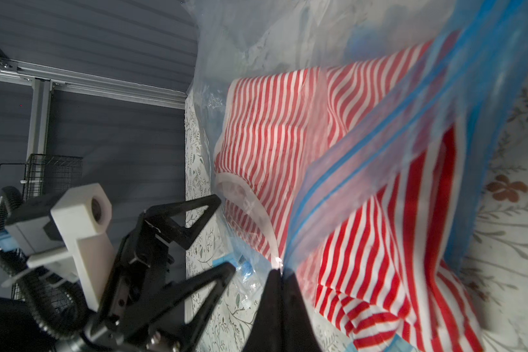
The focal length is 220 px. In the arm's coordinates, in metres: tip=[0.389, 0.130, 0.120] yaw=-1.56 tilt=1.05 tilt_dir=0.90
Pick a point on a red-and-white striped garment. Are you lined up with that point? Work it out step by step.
Red-and-white striped garment: at (389, 290)
Spot straight below the gripper: (384, 251)
Error right in the picture ≈ 0.002 m
Error up in the picture ≈ -0.023 m
Picture right, in the arm's axes = (cos(yaw), sin(yaw)) = (cos(-1.56), sin(-1.56)) = (0.011, -1.000)
Picture up, in the arm's axes = (-sin(yaw), cos(yaw)) = (1.000, 0.011)
Move = error right · picture right + error up · picture up = 0.002 · (0.011, -1.000) + (-0.023) · (1.000, 0.011) = (-0.023, -0.002) m
Target = tip + move = (0.389, 0.130) + (-0.023, -0.002) = (0.366, 0.128) m
Distance to move = √((-0.023)² + (-0.002)²) = 0.023 m
Lined up (within 0.02 m)? 0.023 ≥ 0.02, so no
